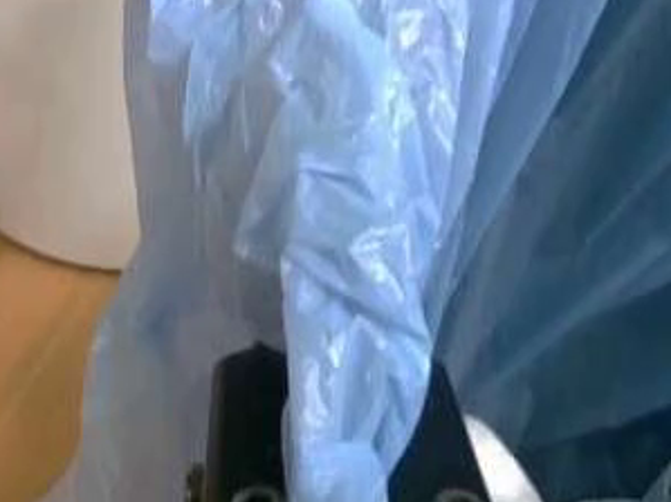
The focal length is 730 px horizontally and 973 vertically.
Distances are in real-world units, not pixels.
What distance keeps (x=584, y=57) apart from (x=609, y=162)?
0.031m

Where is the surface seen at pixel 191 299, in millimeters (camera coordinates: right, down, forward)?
(-29, 7, 144)

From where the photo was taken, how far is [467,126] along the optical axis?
129mm

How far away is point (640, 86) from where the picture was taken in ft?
0.673

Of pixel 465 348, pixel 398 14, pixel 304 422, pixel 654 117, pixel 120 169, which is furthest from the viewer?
pixel 120 169

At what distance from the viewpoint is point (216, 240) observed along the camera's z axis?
127 mm

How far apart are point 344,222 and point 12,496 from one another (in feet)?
1.195

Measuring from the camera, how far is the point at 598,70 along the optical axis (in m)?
0.201

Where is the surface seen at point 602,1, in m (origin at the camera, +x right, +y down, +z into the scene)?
(0.060, -0.042, 0.176)

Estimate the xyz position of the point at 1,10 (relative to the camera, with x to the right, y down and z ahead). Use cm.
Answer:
(-15.8, -8.6, 34.0)

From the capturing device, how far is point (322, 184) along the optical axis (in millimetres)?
108

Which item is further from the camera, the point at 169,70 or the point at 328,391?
the point at 169,70

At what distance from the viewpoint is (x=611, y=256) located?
0.766ft

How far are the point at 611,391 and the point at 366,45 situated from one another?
7.15 inches

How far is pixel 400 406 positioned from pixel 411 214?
0.022 metres

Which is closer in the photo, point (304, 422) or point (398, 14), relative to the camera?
point (304, 422)

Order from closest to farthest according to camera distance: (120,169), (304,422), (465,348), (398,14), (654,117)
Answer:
(304,422)
(398,14)
(654,117)
(465,348)
(120,169)

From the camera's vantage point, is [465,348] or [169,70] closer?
[169,70]

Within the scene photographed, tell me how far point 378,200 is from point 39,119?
0.321 metres

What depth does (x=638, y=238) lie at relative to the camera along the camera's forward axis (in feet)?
0.751

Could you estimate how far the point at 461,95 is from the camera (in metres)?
0.127

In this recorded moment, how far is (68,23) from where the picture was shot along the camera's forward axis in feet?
1.116

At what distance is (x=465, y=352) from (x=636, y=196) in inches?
2.54
